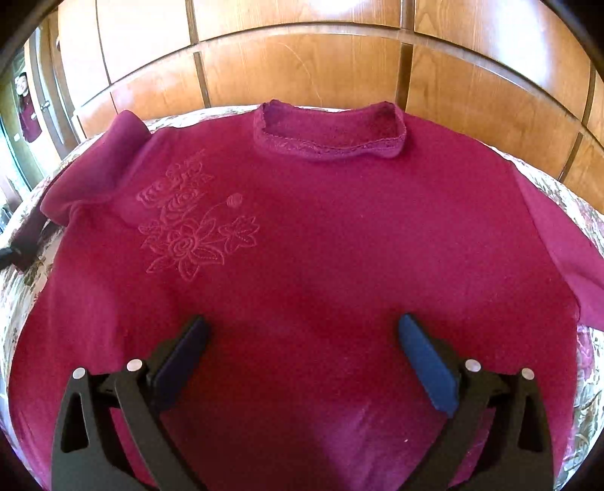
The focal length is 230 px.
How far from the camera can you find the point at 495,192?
136mm

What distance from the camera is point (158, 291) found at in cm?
11.3

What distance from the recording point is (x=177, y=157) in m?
0.18

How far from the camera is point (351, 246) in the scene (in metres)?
0.12

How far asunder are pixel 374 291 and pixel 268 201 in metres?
0.08

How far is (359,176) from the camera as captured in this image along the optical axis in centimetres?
15.1

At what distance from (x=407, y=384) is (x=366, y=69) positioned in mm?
392

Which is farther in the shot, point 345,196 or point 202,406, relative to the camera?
point 345,196

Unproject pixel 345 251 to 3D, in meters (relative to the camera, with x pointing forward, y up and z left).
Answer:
(0.123, 0.001, -0.024)

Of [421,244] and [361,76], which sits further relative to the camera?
[361,76]

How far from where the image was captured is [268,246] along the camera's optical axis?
4.95 inches

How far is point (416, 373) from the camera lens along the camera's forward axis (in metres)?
0.09

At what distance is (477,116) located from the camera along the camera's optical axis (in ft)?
0.80

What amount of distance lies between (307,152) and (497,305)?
16.5cm

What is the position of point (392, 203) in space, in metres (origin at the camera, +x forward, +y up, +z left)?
(0.138, 0.031, -0.058)

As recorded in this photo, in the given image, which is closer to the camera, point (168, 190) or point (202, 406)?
point (202, 406)

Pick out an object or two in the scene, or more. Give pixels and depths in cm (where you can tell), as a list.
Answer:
- bed [589,377]
- sweater [321,246]: 12.5 cm
- wooden wardrobe [302,67]: 29.3 cm

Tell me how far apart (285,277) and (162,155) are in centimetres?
18.3
